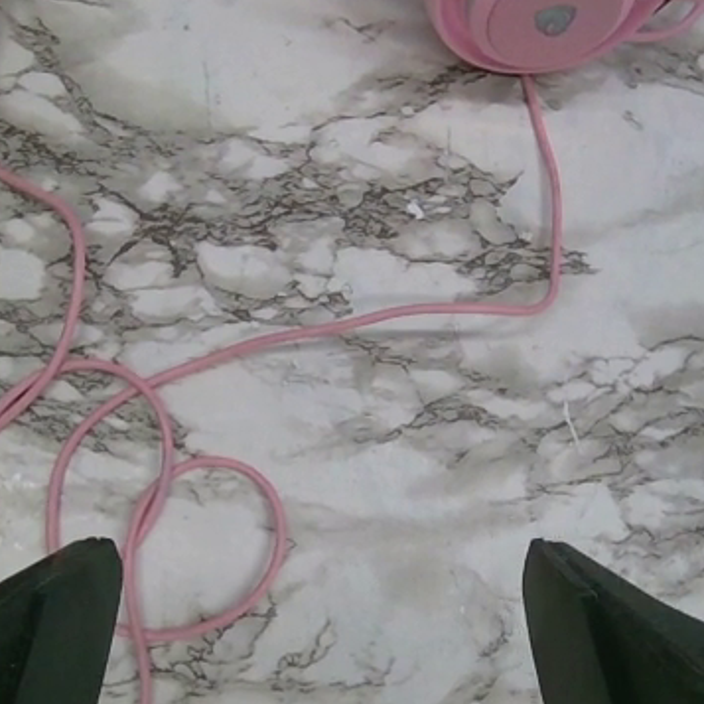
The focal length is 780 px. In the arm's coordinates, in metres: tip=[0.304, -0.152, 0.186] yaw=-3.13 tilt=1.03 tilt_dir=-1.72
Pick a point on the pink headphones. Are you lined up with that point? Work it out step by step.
Pink headphones: at (509, 26)
Where the gripper would land if it went straight down: (233, 562)
Error right in the image ≈ 0.102 m
Error up in the image ≈ 0.216 m
Image right, in the arm's axes = (cos(yaw), sin(yaw)) = (cos(-3.13), sin(-3.13)) = (-1.000, -0.012)
Image up, in the arm's axes = (-sin(yaw), cos(yaw)) = (0.012, -1.000)
Move = error right × image right + error up × image up = 0.102 × (-1.000, -0.012) + 0.216 × (0.012, -1.000) = (-0.099, -0.217) m
Target = tip + move = (0.304, -0.152) + (-0.099, -0.217) = (0.205, -0.369) m
Length of the move = √((-0.099)² + (-0.217)²) = 0.239 m
Lined up (within 0.02 m)? 0.239 ≥ 0.02, so no
